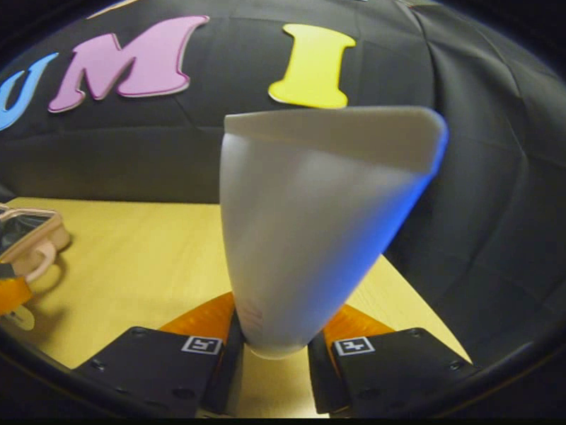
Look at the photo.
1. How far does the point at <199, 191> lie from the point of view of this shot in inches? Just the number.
19.0
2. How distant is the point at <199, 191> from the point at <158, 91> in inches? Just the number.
10.7
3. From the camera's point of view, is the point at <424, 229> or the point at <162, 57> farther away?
point at <424, 229>
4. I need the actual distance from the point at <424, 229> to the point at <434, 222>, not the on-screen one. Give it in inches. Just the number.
1.8
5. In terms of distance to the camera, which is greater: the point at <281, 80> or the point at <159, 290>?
point at <281, 80>
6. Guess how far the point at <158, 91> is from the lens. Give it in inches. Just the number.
12.8
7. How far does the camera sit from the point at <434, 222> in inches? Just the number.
22.0
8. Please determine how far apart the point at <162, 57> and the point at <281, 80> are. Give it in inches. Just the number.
10.0
